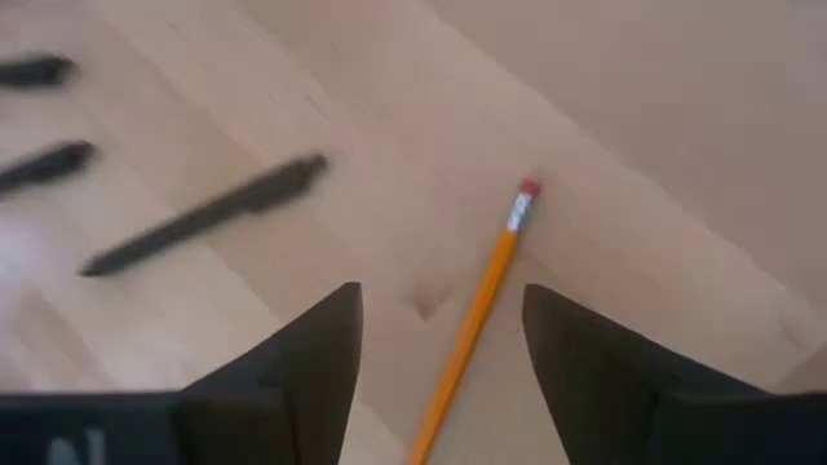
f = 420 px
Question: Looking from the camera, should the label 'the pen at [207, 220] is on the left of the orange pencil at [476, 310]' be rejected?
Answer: no

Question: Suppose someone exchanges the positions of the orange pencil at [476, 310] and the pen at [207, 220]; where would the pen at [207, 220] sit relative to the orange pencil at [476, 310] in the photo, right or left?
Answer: right

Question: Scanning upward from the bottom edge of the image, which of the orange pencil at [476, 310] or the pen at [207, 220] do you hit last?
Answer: the pen

